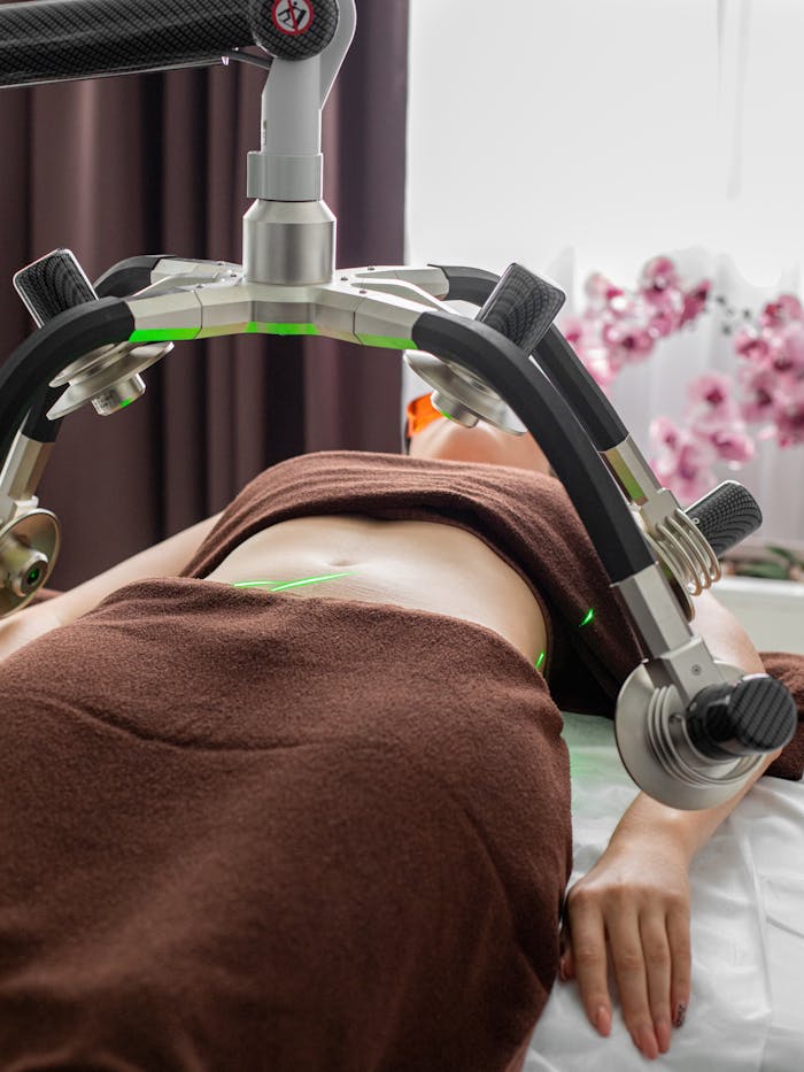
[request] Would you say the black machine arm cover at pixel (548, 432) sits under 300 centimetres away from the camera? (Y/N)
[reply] Y
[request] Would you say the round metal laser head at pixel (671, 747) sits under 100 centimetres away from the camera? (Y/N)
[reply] N
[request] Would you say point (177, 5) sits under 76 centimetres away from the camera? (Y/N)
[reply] N
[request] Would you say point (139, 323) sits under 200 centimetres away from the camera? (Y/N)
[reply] Y
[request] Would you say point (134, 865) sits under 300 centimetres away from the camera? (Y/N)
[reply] Y
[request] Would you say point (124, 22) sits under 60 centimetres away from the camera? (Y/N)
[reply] N
